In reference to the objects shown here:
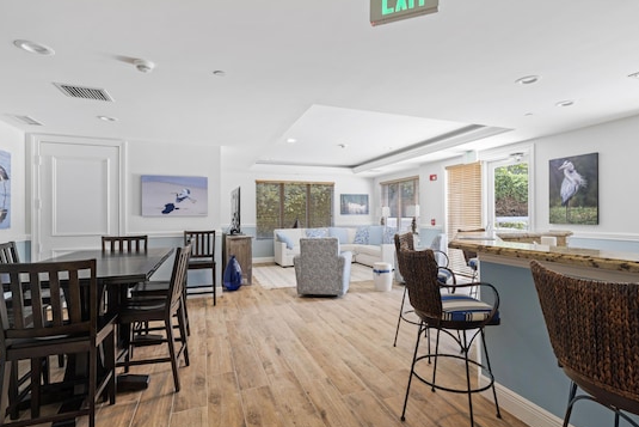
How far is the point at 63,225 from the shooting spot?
184 inches

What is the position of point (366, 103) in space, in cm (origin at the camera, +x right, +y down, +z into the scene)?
(46, -107, 340)

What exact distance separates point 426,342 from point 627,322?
2422 mm

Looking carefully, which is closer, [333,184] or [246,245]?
[246,245]

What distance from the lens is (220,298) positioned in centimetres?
506

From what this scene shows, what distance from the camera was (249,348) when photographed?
315 centimetres

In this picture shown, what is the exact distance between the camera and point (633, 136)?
12.8 ft

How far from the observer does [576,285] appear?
3.34 ft

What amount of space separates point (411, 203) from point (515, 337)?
6611 millimetres

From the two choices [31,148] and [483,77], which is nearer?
[483,77]

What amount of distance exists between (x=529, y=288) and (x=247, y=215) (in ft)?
24.7

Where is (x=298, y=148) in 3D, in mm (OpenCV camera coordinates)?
(-402, -1228, 6679)

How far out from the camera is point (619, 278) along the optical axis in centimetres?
145

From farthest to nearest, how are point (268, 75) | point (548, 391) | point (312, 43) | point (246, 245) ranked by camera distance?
point (246, 245)
point (268, 75)
point (312, 43)
point (548, 391)

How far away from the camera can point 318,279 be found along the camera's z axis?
4.93 meters

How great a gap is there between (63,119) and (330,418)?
4.12m

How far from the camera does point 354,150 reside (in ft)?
22.8

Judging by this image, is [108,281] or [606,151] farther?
[606,151]

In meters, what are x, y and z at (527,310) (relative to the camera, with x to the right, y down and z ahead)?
(1.17, 0.54, 1.90)

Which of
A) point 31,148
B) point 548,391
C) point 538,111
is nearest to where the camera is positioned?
point 548,391

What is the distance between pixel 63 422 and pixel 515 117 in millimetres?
4808

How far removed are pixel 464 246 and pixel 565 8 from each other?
144 centimetres

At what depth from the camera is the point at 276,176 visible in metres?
8.97
